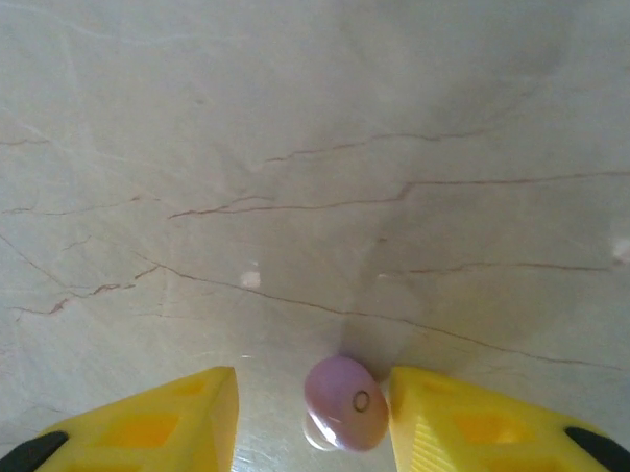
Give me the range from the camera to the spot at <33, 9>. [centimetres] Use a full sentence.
The camera is separated from the spot at <33, 9> by 7.4 centimeters.
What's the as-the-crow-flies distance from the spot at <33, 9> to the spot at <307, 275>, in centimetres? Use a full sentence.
In the real scene, the spot at <33, 9> and the spot at <307, 275> are separated by 7.2 centimeters, point to point.
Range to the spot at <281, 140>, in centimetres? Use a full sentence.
The spot at <281, 140> is at a depth of 7.2 centimeters.
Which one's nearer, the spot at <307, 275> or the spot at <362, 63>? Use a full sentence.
Checking the spot at <307, 275> against the spot at <362, 63>, the one with less depth is the spot at <362, 63>.
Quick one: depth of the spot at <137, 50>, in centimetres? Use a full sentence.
Measured from the camera, the spot at <137, 50> is 7.2 centimeters away.
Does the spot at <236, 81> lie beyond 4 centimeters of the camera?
yes
